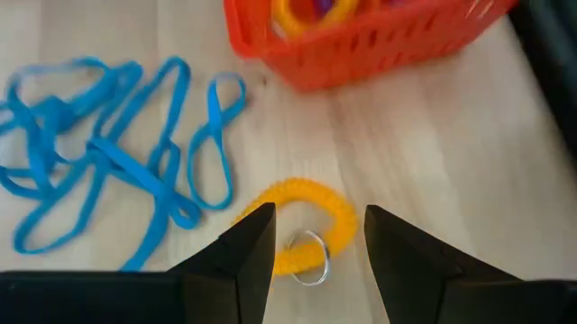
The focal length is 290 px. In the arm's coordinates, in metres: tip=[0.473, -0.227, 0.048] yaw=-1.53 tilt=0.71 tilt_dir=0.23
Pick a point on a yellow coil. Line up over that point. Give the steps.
Yellow coil: pixel (302, 226)
Spot straight below the gripper: (324, 229)
Gap right in the picture ≈ -0.011 m
Gap up in the picture ≈ 0.001 m
Picture right, in the arm's axes = (cos(yaw), sin(yaw)) = (cos(-1.53), sin(-1.53)) = (0.041, -0.999)
Picture up, in the arm's axes = (-sin(yaw), cos(yaw)) = (0.999, 0.041)
Move = gap right * picture right + gap up * picture up = -0.011 * (0.041, -0.999) + 0.001 * (0.999, 0.041) = (0.001, 0.011) m
Target = tip + move = (0.473, -0.227) + (0.001, 0.011) = (0.474, -0.216) m
Distance to move = sqrt(0.001^2 + 0.011^2) = 0.011 m
Already lined up (within 0.02 m)? 0.011 < 0.02, so yes
